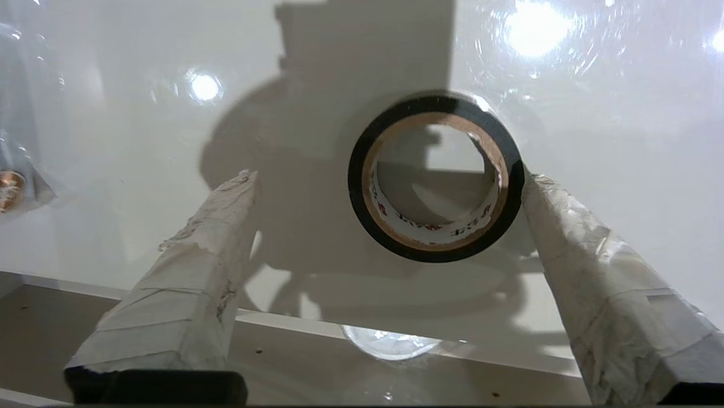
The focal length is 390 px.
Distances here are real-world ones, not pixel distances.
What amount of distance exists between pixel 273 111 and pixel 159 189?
0.239 feet

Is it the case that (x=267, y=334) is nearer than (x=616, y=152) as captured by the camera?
No

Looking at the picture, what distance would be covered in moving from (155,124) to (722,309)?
9.49 inches

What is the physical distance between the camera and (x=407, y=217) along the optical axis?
16.4 centimetres

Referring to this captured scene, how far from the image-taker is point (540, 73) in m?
0.13

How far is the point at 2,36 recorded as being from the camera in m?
0.17

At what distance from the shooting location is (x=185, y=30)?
0.507 ft

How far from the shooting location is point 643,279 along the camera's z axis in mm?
80

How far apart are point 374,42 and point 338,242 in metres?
0.08

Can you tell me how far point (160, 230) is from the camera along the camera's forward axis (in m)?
0.20

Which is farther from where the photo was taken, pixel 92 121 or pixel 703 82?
pixel 92 121

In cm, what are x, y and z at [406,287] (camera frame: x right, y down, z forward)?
(2.0, 3.7, 17.4)

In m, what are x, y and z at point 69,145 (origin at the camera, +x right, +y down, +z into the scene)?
(-0.141, -0.028, 0.188)

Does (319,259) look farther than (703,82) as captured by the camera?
Yes

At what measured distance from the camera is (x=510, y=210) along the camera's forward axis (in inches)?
5.34

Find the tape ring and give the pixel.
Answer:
(435, 177)

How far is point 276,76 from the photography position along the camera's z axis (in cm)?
15.3

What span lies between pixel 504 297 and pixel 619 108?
8.4 cm
